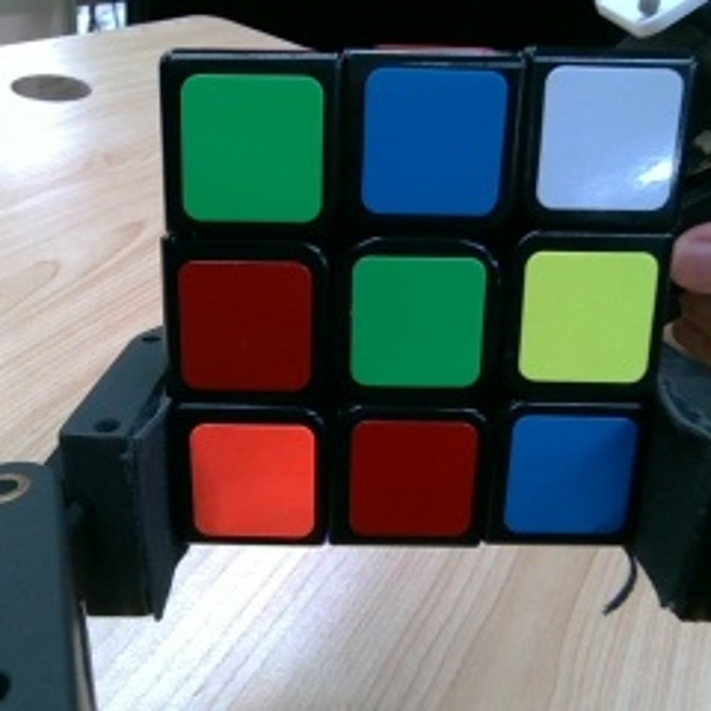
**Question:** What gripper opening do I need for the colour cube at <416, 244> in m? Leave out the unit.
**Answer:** 0.061

